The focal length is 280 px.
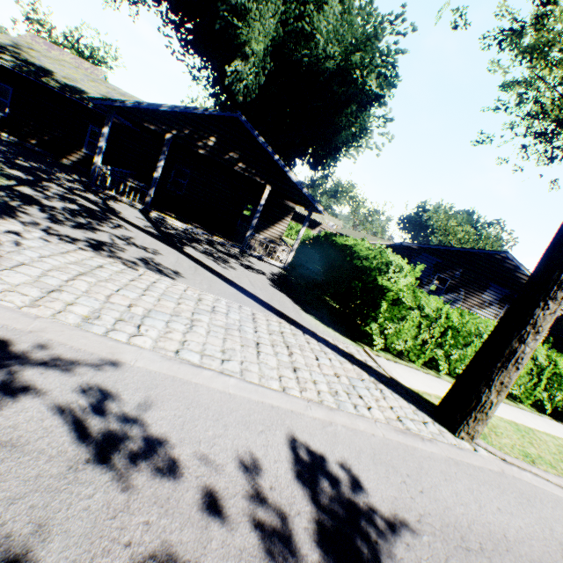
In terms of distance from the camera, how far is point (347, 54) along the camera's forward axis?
17.5m

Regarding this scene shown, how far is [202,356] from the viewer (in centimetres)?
449

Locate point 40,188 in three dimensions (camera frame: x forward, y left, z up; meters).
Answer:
(9.52, 8.17, 3.14)

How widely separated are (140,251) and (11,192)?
13.0 feet

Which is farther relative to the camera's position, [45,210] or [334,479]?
[45,210]

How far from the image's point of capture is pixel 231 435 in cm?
332

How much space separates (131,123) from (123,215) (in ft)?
23.2

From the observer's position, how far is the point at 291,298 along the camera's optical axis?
34.1ft

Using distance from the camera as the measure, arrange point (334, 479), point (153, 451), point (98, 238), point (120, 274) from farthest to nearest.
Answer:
point (98, 238) → point (120, 274) → point (334, 479) → point (153, 451)

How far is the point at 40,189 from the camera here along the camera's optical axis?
373 inches

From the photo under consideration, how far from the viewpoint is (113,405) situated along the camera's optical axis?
3006 mm

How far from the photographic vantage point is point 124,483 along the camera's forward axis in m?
2.38

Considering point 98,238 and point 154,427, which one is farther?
point 98,238

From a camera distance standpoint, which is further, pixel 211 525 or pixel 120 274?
pixel 120 274

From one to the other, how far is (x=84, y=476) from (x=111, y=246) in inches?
250

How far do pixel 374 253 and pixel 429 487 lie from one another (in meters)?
6.48

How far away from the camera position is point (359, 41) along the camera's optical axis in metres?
17.4

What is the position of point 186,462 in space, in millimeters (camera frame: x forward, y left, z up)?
(2779, 942, -1785)

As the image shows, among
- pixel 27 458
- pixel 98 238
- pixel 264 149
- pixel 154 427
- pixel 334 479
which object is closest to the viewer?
pixel 27 458

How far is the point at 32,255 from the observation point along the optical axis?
5.07m

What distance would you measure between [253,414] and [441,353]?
7.61 metres

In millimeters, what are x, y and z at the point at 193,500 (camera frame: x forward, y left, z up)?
(2488, 774, -1932)

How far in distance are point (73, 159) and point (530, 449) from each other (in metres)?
23.7
